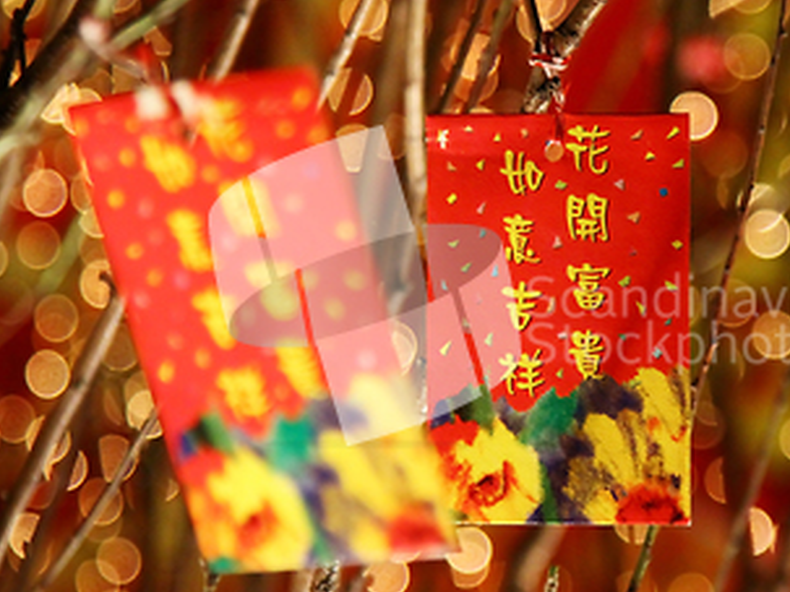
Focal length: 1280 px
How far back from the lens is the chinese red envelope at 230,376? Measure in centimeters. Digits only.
28.2
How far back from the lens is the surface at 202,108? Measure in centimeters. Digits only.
27.8
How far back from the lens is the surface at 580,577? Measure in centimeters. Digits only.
37.1
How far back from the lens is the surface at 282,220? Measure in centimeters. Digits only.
28.4
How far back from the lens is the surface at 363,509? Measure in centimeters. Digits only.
28.3
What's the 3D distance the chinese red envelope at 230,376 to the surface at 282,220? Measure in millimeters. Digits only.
36
